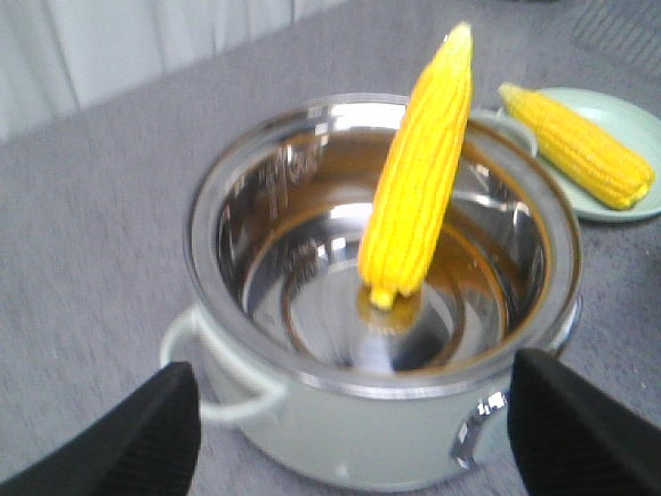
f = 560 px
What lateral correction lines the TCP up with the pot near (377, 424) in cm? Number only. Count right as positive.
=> 1.6
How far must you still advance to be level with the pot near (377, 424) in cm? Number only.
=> 13.1
